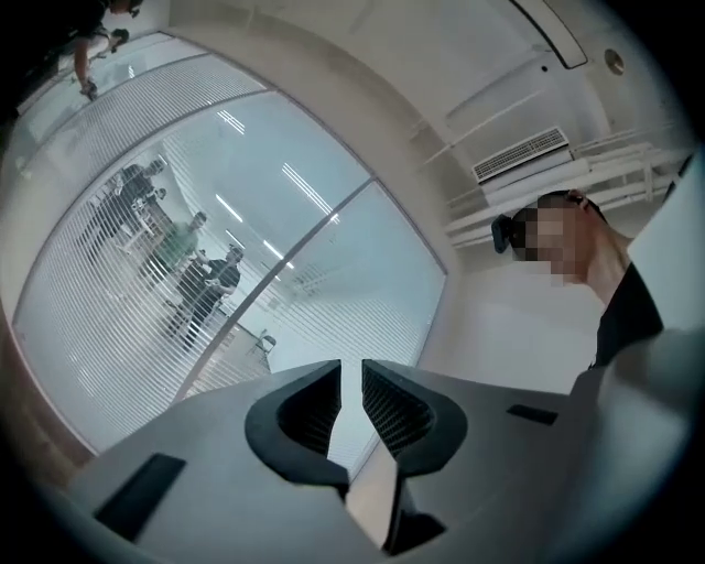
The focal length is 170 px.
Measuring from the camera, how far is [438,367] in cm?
116.9

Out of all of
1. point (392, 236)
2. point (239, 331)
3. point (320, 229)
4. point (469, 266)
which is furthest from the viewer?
point (469, 266)

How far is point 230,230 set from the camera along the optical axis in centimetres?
60.2

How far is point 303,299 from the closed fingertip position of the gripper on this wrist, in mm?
665

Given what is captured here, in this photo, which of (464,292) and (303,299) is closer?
(303,299)

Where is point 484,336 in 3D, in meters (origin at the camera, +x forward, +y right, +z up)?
(1.035, 1.009, -0.419)

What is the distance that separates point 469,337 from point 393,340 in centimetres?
69.3

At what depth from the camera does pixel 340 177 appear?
949 millimetres

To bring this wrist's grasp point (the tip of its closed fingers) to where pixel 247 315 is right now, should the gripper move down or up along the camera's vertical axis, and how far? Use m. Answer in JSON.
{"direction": "down", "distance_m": 0.083}

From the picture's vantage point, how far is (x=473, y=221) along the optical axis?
4.219 feet

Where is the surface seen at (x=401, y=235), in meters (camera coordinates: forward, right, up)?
(1.181, 0.372, 0.345)

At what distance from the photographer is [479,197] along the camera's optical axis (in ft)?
4.720

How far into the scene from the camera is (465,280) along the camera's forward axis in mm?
1518

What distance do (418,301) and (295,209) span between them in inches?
39.58

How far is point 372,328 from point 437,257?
94.5 centimetres

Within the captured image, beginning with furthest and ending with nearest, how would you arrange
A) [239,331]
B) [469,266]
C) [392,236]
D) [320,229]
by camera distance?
1. [469,266]
2. [392,236]
3. [320,229]
4. [239,331]

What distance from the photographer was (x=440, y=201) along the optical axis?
5.406 ft

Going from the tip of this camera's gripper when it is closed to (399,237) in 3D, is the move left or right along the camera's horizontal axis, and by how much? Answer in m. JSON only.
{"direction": "right", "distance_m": 0.341}

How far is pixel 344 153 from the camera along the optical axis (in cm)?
100.0

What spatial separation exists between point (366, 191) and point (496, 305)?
1.351 meters

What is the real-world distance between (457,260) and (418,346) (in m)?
1.092

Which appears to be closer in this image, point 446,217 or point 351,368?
point 351,368

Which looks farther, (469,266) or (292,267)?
(469,266)

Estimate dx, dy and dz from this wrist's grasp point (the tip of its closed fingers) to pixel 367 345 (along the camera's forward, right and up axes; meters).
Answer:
(0.778, 0.081, -0.302)

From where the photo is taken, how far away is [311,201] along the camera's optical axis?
817 millimetres

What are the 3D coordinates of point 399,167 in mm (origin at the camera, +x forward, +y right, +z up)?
(1303, 434, 1030)

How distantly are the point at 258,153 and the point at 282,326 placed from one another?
0.888 metres
